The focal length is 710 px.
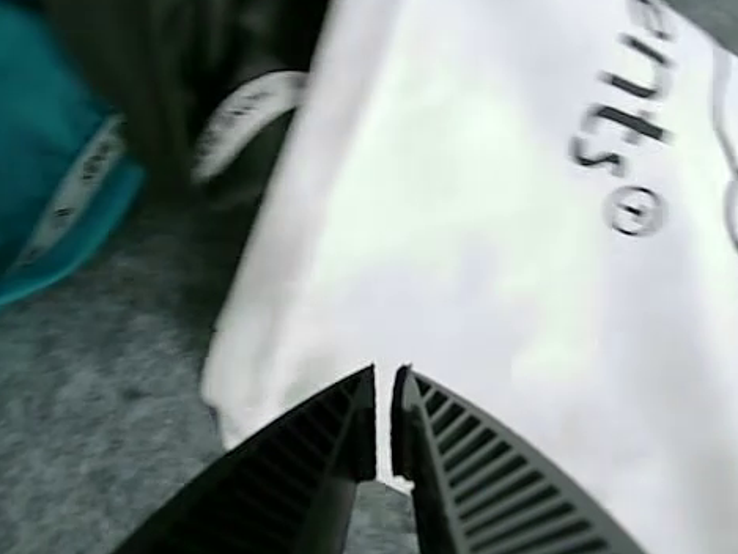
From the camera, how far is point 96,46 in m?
0.15

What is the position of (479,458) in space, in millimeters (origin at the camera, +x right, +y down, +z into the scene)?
(16, 26, 100)

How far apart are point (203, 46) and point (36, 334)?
89mm

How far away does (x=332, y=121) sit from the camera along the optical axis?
17.0 centimetres

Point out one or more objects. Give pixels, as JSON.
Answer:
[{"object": "lettering", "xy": [619, 139]}]

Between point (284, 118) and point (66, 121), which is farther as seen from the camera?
point (66, 121)

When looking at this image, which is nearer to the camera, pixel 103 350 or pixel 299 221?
pixel 299 221

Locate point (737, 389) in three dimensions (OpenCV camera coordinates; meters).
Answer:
(0.102, 0.031, 0.192)

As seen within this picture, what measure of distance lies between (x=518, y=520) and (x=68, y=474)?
5.77 inches

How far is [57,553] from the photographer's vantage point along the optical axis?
0.632ft

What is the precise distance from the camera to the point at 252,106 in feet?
0.54

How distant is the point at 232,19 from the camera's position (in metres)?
0.18

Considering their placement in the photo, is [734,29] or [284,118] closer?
[284,118]

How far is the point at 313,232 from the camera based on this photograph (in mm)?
173

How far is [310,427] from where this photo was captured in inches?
4.42

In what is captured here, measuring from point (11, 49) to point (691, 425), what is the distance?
20.7cm

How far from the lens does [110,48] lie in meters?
0.15
